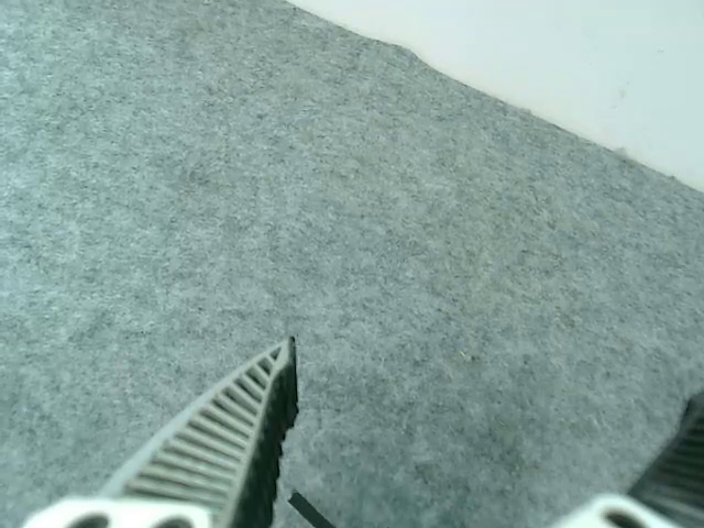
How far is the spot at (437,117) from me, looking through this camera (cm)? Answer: About 36.2 centimeters from the camera.
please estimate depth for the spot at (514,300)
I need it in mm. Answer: Close to 289 millimeters.
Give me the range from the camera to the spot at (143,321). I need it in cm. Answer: The camera is 23.1 centimeters from the spot at (143,321).
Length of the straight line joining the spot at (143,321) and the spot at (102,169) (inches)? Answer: Approximately 3.7 inches.
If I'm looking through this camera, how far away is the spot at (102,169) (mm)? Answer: That's 270 millimeters.
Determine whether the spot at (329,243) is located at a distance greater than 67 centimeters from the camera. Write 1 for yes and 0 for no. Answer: 0
